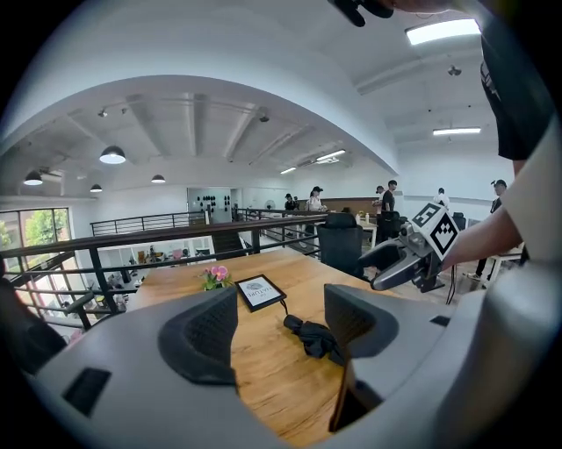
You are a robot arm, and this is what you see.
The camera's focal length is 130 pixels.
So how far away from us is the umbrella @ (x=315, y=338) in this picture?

25.5 centimeters.

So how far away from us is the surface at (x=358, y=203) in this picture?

438.8 centimeters.

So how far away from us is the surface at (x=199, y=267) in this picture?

69.0 centimeters.

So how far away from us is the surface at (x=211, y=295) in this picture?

6.7 centimeters.

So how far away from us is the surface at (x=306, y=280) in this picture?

60.3 centimeters.

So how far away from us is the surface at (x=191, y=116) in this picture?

240.1 centimeters.

